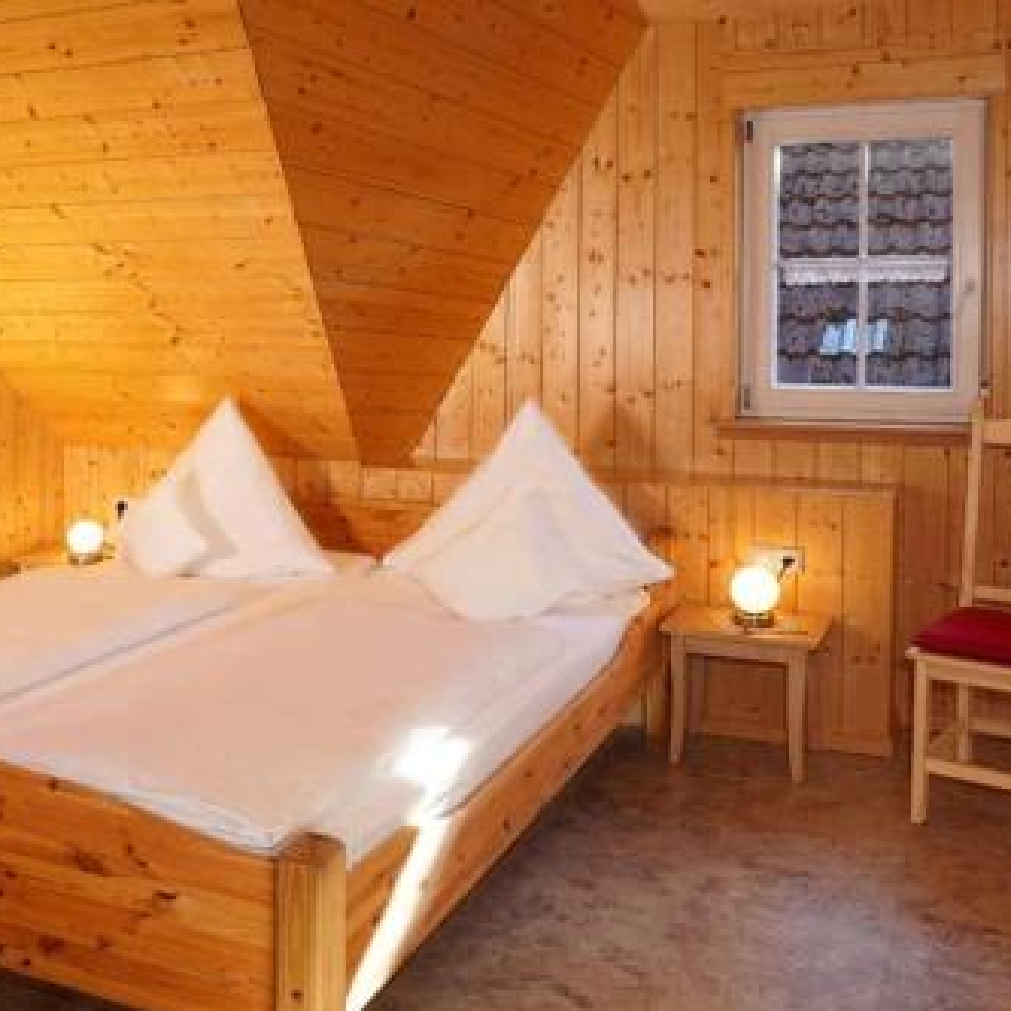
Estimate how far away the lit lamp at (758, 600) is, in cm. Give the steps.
Endpoints: (754, 564), (754, 628)
True size ≈ 18.0 cm
Apparent size = 628 - 564 = 64 px
Focal length ≈ 1480 px
Distance from the camera = focal length * true size / apparent size = 1480 * 18.0 / 64 = 416.2 cm
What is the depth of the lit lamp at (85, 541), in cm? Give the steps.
Endpoints: (85, 518), (85, 563)
True size ≈ 15.1 cm
Apparent size = 563 - 518 = 45 px
Distance from the camera = focal length * true size / apparent size = 1480 * 15.1 / 45 = 496.6 cm
